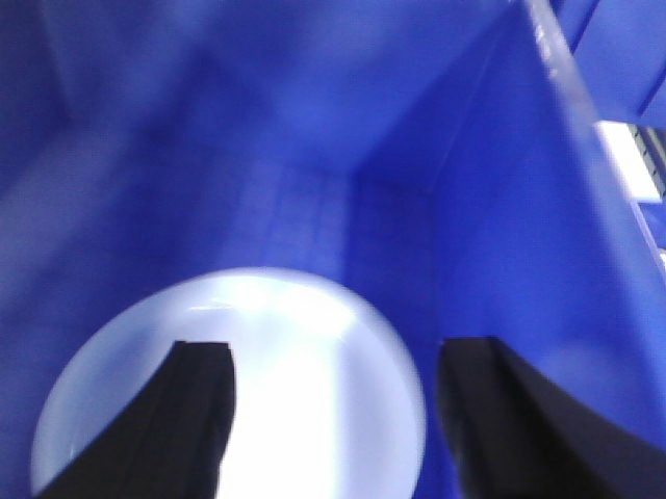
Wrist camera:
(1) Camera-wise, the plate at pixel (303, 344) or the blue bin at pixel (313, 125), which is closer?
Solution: The plate.
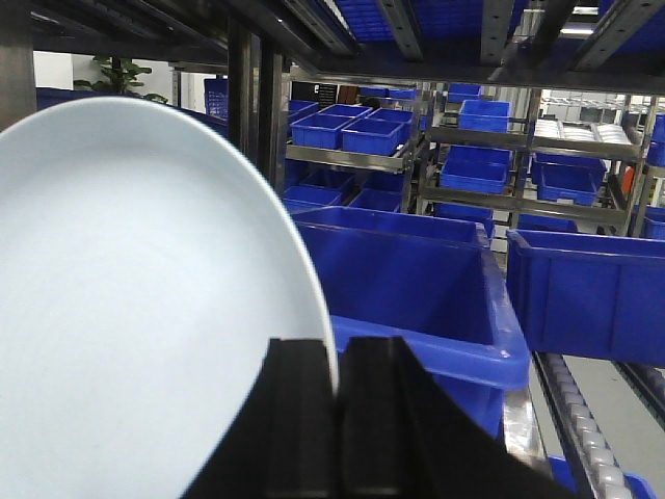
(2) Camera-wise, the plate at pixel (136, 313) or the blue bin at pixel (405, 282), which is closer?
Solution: The plate.
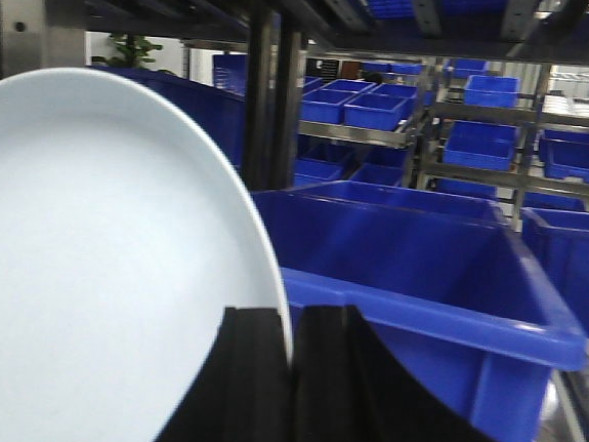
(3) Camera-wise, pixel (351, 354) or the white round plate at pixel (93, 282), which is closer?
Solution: Pixel (351, 354).
